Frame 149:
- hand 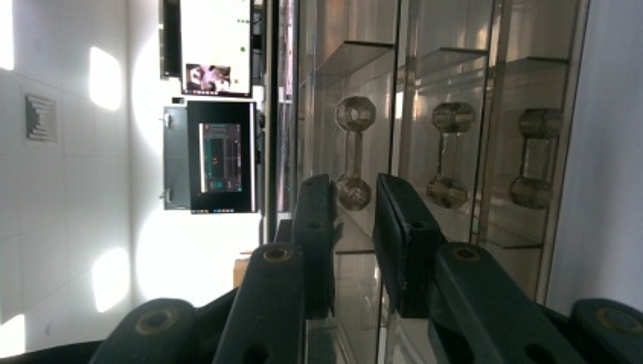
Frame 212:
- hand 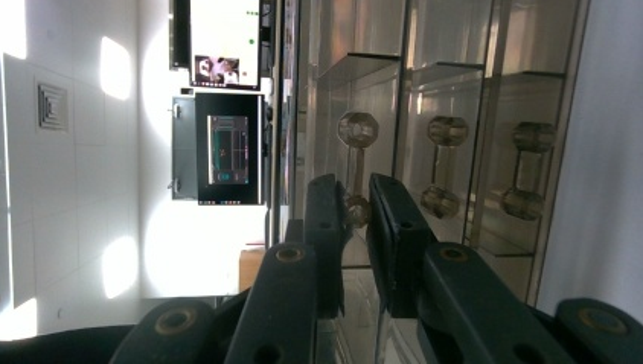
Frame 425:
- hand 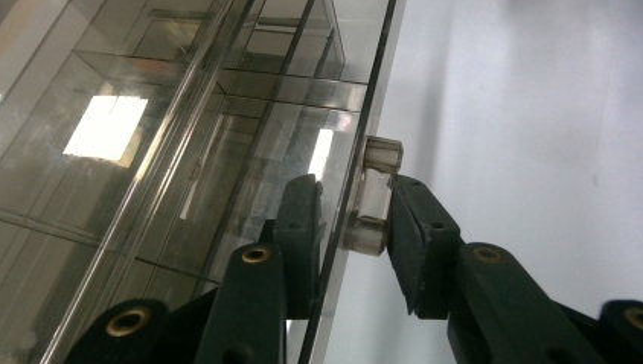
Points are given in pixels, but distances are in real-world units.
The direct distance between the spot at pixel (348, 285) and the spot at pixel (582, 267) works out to 0.1 m.
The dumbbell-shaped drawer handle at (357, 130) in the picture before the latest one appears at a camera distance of 0.1 m.
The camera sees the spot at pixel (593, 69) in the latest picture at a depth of 0.2 m.
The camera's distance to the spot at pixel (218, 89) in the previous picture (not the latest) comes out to 1.3 m.
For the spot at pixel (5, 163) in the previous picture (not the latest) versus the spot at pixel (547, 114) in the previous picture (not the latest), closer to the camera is the spot at pixel (547, 114) in the previous picture (not the latest).
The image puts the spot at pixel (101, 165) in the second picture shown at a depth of 2.5 m.
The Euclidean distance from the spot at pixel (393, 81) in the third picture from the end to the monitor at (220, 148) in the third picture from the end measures 1.4 m.
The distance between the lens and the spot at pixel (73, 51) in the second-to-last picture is 2.2 m.
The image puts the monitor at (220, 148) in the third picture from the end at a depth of 1.4 m.
